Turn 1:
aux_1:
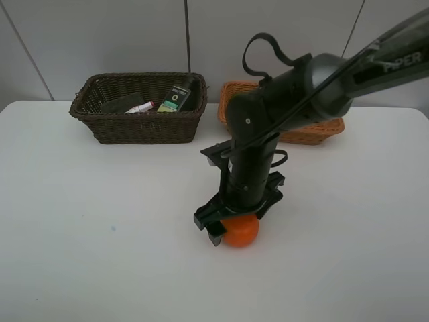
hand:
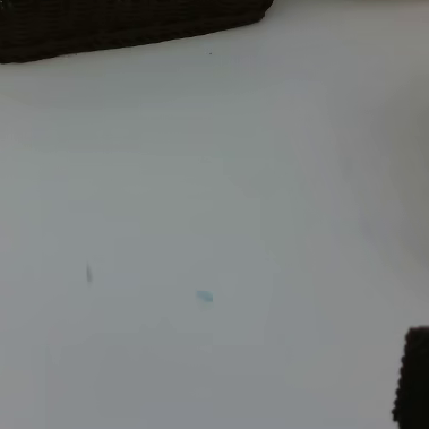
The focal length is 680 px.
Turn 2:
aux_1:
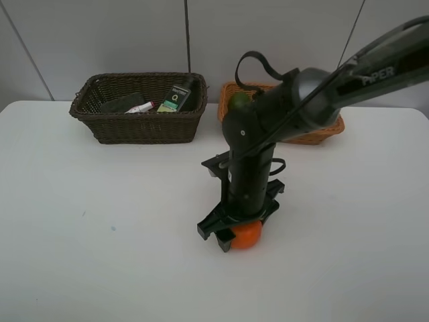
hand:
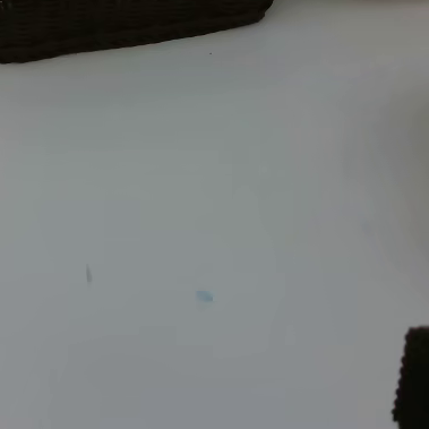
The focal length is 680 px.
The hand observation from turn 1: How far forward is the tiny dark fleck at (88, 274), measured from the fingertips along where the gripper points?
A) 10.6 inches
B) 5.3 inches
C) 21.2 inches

A

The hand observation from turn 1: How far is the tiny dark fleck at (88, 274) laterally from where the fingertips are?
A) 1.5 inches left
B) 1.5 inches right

A

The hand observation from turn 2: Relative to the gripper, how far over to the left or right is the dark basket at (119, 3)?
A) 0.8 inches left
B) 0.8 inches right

A

